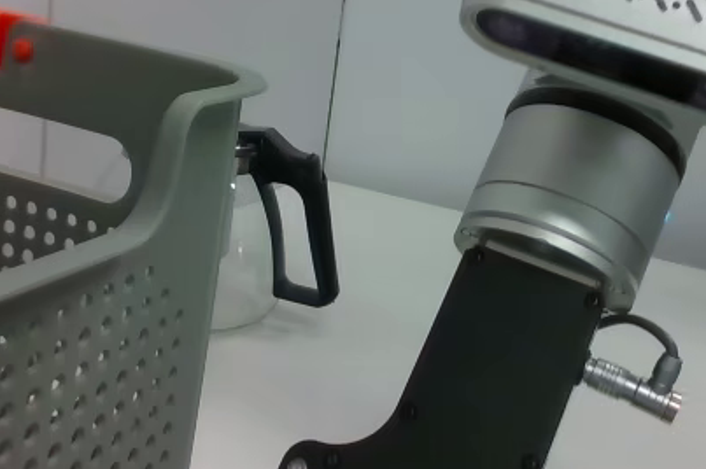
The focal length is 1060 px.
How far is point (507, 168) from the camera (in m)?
0.31
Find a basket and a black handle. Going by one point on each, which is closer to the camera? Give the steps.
Basket: pixel (25, 317), depth ≈ 26.5 cm
Black handle: pixel (270, 160), depth ≈ 61.6 cm
Compare the depths: 26.5 < 61.6
Closer to the camera: basket
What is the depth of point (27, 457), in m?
0.28
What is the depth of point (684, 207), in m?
0.95
